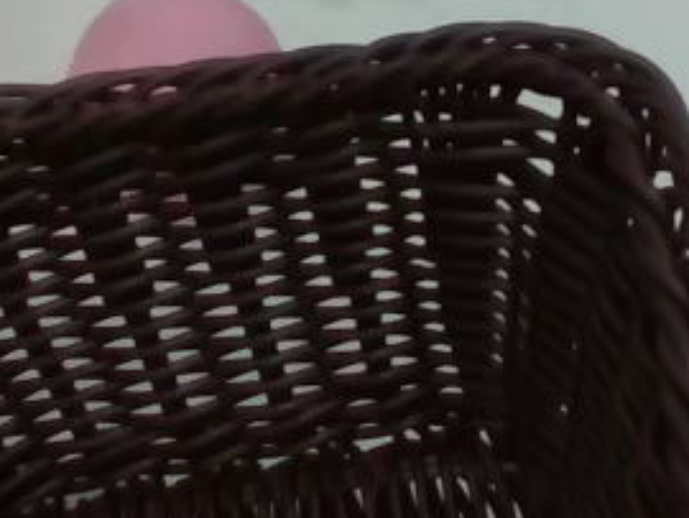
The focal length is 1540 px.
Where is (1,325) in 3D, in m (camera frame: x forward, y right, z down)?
(0.358, -0.078, 0.015)

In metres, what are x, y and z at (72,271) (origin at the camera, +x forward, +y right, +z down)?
(0.352, -0.061, 0.003)

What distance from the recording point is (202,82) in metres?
0.331

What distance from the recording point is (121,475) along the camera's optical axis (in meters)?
0.396

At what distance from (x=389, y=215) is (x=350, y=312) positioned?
0.103 feet

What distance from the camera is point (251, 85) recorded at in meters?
0.333

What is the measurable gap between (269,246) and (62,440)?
7.4 cm

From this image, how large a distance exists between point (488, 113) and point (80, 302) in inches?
4.06

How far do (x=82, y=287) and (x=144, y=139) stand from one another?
4.4 cm

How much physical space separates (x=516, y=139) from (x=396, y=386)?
0.288ft

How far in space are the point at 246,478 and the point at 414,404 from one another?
48 mm

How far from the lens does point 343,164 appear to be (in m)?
0.352

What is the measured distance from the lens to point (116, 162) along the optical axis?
33.5 cm

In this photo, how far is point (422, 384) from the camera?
40.6cm

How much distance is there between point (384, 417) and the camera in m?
0.410

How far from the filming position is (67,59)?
0.510 metres

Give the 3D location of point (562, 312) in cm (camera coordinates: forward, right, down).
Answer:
(35.5, 5.0, 1.2)

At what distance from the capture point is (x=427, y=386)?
0.407 m
